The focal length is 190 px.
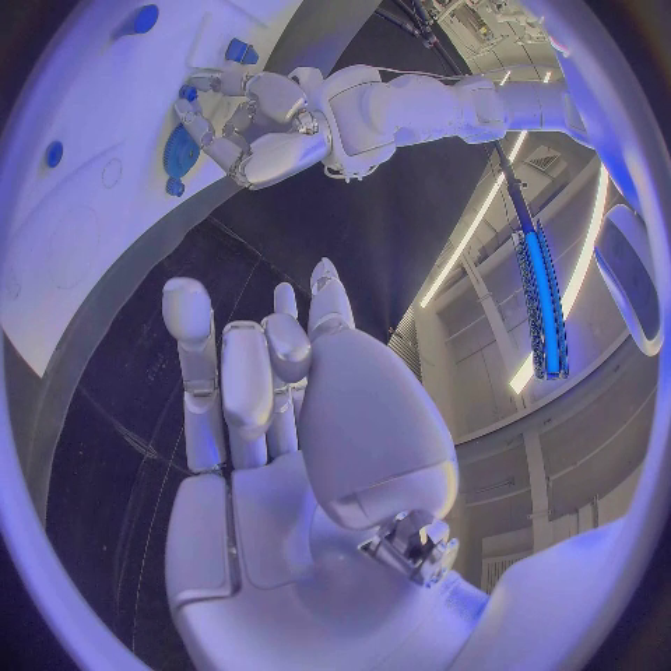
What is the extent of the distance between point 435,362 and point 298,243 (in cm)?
185.8

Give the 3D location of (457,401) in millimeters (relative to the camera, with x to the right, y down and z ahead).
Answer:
(1662, 704, 2055)

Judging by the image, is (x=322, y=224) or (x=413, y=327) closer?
(x=322, y=224)

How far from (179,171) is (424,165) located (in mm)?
1120

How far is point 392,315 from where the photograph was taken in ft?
3.969

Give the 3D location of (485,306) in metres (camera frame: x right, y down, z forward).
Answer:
(2.173, -0.303, 2.086)

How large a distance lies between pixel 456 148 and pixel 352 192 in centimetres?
70.8

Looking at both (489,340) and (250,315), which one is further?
(489,340)

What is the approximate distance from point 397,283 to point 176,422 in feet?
4.110

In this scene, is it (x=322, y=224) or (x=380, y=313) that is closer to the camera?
(x=322, y=224)

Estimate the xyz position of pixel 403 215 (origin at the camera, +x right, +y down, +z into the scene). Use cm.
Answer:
(40.8, -52.2, 92.0)

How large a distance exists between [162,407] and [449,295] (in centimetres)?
362.3

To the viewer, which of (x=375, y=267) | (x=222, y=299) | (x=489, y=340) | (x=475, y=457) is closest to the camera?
(x=222, y=299)

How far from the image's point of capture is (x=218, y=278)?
0.764 m

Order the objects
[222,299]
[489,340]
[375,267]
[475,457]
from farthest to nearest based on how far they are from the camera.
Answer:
[489,340]
[475,457]
[375,267]
[222,299]

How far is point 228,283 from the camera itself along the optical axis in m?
0.795

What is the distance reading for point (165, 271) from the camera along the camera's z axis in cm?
59.3

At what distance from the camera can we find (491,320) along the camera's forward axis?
1.949 metres

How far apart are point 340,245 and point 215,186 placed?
727 millimetres

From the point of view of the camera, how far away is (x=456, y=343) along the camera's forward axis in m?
2.521

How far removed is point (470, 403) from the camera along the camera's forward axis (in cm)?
201.2

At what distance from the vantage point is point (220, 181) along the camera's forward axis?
28.7 cm

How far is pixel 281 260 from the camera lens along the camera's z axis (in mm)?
935
